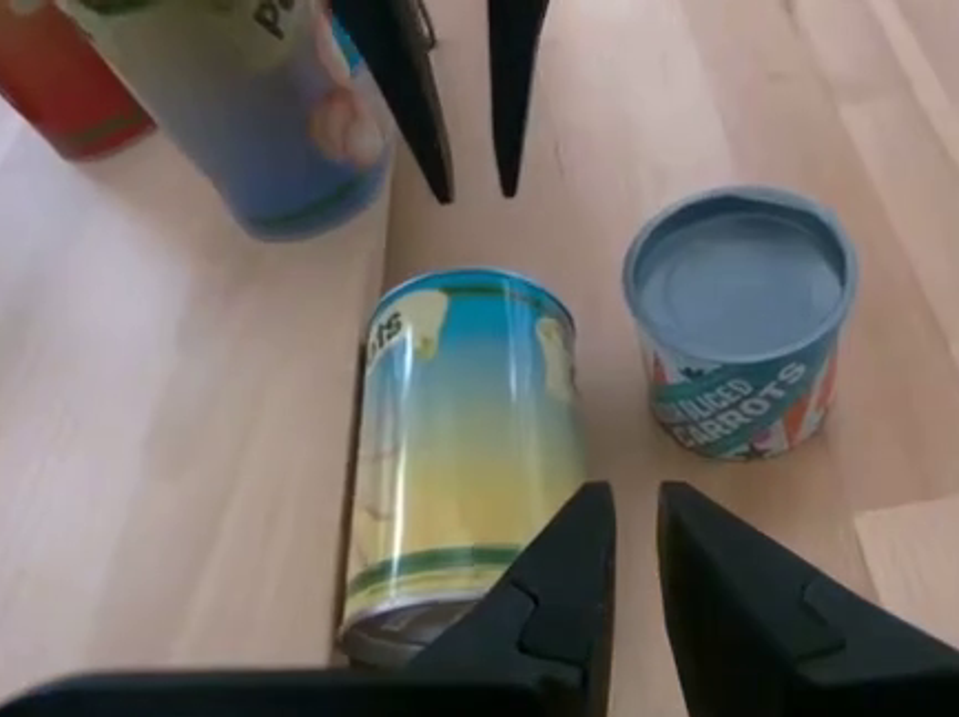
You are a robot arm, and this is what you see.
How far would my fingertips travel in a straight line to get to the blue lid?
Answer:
about 12.3 centimeters
